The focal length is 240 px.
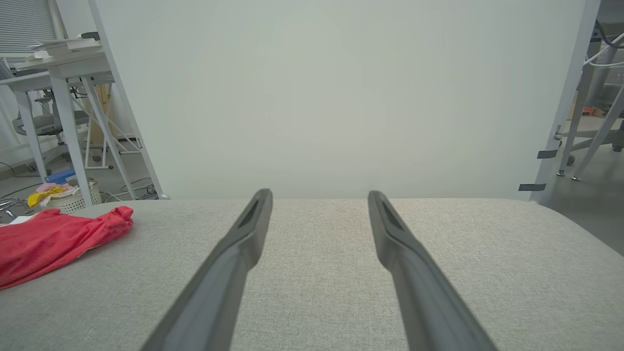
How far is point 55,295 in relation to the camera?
30.5 centimetres

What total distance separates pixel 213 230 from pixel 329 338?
26.7 centimetres

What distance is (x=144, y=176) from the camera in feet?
5.918

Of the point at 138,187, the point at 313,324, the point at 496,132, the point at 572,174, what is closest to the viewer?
the point at 313,324

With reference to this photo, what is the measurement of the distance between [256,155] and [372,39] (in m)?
0.443

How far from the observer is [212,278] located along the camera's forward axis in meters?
0.068

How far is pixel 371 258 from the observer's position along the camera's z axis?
0.322 m

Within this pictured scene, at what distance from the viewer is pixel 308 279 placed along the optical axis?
0.976 ft

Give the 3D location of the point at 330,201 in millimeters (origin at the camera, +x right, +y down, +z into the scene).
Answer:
(41, 58, 512)

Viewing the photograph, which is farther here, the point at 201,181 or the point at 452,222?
the point at 201,181

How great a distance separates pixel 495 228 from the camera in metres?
0.369

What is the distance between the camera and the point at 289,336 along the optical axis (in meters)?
0.237

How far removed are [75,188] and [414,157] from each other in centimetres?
167.4

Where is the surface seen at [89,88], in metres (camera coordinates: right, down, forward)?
(-1.171, -0.451, 1.218)

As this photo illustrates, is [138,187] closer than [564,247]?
No

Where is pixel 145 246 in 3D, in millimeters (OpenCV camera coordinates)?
(-270, 118, 384)

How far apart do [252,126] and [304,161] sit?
0.182 metres

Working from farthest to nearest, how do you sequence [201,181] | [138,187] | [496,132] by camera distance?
1. [138,187]
2. [201,181]
3. [496,132]

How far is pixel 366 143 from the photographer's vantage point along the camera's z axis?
658 mm

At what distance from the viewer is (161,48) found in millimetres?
648

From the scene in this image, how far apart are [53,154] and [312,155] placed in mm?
2838

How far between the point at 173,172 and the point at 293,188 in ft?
1.410

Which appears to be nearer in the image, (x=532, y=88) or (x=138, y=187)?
(x=532, y=88)
